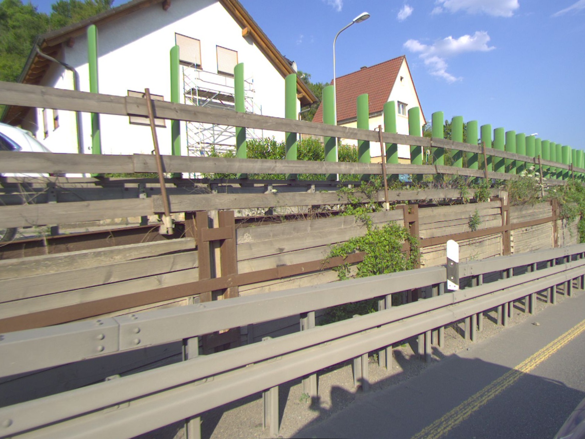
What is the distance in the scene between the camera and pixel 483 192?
6514mm

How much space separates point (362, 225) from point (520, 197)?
15.9ft

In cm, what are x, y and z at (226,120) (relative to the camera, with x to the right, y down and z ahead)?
(-64, -94, 358)

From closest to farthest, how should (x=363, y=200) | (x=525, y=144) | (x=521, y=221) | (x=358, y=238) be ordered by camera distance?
1. (x=358, y=238)
2. (x=363, y=200)
3. (x=521, y=221)
4. (x=525, y=144)

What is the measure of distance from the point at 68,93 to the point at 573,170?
13249mm

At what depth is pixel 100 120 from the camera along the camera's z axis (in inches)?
110

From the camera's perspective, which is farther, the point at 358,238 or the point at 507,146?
the point at 507,146

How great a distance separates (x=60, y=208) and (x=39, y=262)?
16.5 inches

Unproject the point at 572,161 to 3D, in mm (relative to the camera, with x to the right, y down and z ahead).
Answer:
(9357, -1847, 11714)

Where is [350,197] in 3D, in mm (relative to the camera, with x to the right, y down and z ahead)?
(745, -271, 4601)

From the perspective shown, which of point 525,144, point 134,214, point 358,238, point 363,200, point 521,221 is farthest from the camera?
point 525,144

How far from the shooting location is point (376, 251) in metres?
4.34

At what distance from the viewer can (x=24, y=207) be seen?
2574mm

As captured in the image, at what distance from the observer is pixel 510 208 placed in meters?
6.98

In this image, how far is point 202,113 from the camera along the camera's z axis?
3.40 m

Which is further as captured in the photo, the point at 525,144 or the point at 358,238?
the point at 525,144

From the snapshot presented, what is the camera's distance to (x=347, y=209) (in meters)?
4.42

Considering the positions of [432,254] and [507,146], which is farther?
[507,146]

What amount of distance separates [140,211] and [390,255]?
113 inches

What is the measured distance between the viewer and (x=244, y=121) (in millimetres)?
3692

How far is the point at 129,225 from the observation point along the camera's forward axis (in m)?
3.11

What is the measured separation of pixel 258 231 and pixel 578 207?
10061mm

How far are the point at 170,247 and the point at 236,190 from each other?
1.14m
